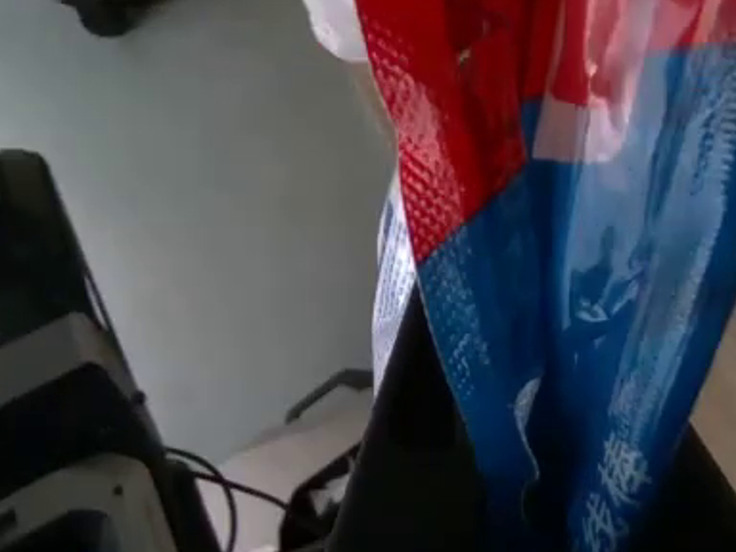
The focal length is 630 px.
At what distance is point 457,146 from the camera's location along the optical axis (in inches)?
2.37

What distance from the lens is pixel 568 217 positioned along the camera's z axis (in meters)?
0.063

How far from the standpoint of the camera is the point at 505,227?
0.064m

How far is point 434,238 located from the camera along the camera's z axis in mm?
64

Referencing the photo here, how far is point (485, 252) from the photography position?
6.4 centimetres

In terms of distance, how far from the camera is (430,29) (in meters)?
0.058

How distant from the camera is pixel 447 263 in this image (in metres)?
0.065

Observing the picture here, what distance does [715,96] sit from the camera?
49 mm

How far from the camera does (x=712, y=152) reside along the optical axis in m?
0.051
